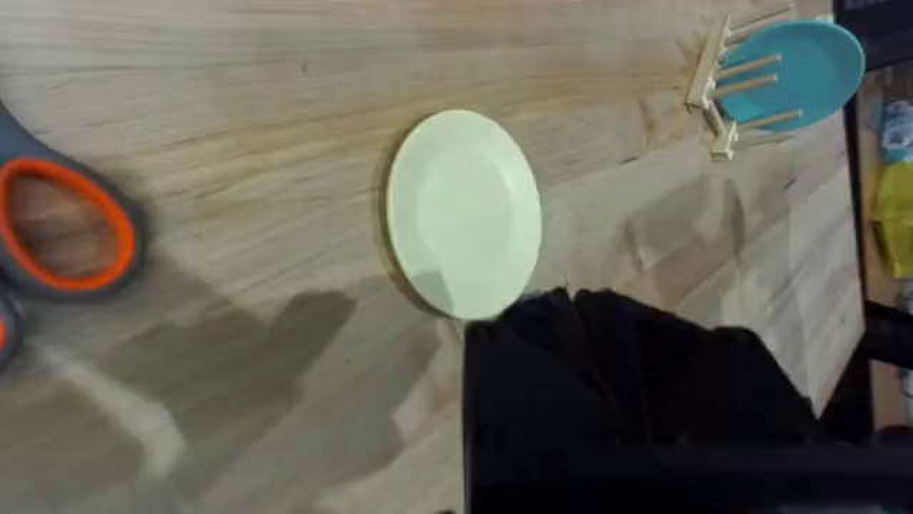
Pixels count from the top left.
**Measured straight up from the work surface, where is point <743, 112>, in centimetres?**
roughly 2.8 centimetres

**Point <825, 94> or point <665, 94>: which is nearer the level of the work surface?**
point <665, 94>

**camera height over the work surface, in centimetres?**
roughly 21.2 centimetres

